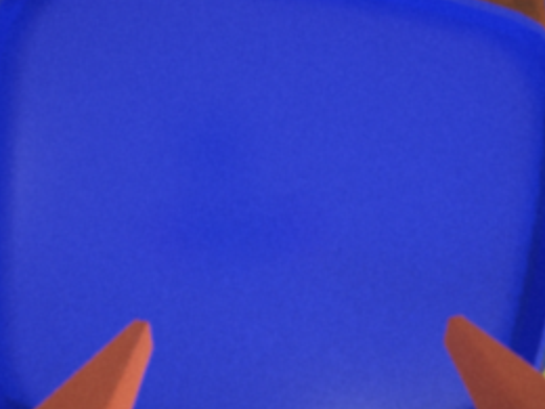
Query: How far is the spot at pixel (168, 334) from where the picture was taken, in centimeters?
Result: Around 21.6 centimeters
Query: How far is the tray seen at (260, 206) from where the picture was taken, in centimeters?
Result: Around 21.3 centimeters
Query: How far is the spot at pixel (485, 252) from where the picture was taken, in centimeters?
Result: Around 23.3 centimeters
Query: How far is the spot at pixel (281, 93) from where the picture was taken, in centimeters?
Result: Around 20.8 centimeters
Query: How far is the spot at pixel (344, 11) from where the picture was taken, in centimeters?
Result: Around 20.7 centimeters
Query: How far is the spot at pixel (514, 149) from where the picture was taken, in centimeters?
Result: Around 22.8 centimeters
